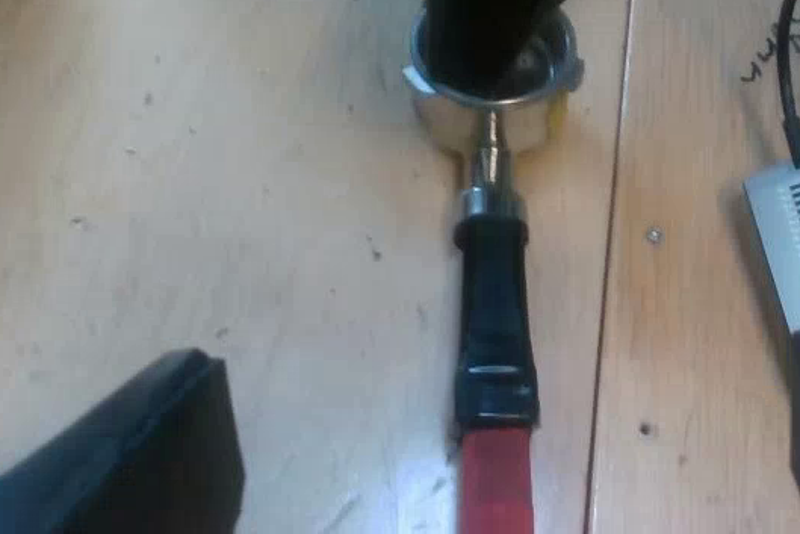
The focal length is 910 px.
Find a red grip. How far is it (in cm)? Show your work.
Location: (496, 469)
Opposite edges: (462, 481), (530, 481)
Size in pixels = 530 - 462 = 68 px
True size ≈ 2.0 cm
Distance from the camera = focal length * true size / size in pixels = 910 * 2.0 / 68 = 26.8 cm
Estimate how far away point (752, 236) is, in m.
0.34
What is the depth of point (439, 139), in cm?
33.3
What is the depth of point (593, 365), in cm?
30.9
